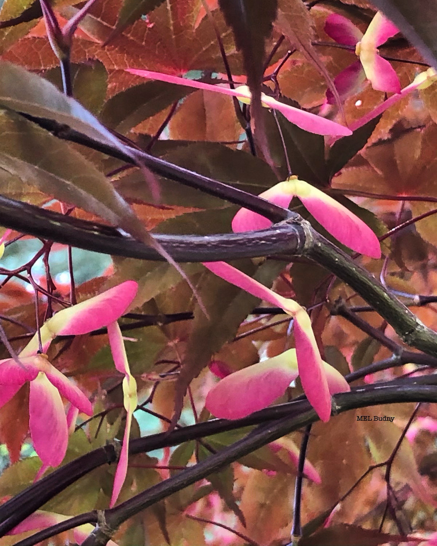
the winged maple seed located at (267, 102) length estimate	0.04 meters
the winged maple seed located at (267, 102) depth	0.11 meters
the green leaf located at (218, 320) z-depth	0.12 meters
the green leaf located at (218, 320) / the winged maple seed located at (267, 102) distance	0.04 meters
